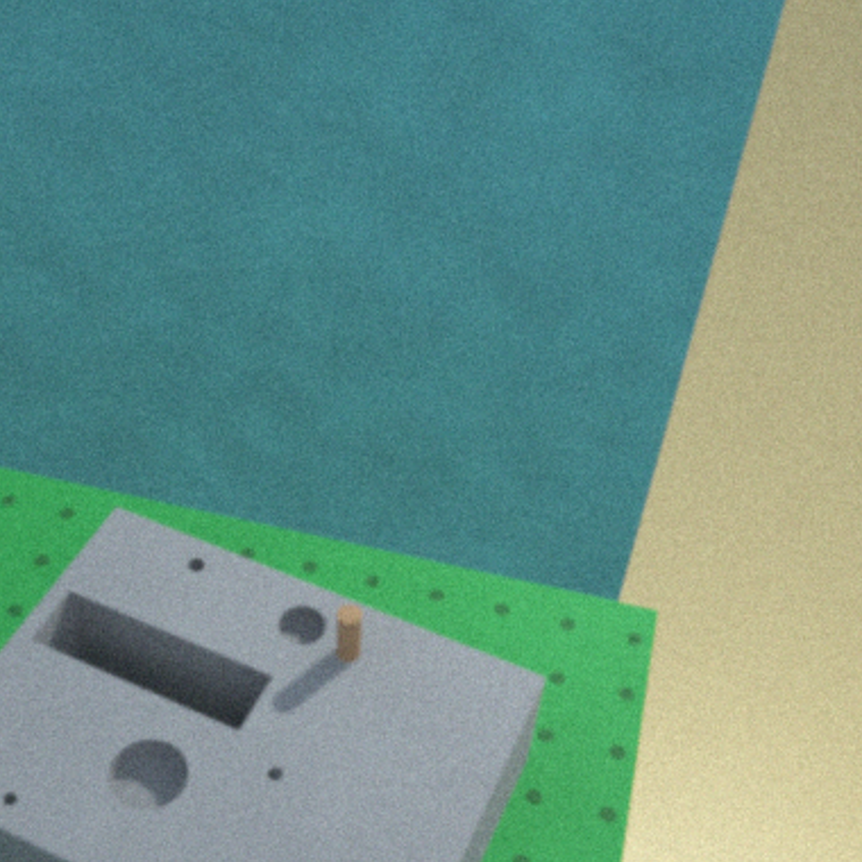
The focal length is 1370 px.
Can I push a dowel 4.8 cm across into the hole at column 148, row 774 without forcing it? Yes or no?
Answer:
no
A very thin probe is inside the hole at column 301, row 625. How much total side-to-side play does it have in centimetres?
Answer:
2.0
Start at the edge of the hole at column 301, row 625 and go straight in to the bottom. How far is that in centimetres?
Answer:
0.9
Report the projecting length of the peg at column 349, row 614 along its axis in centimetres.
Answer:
2.5
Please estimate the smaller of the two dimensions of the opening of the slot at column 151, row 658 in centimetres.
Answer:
2.8
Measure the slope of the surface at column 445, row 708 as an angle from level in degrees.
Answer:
0
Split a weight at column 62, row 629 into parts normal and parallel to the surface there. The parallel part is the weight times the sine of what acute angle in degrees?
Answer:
90
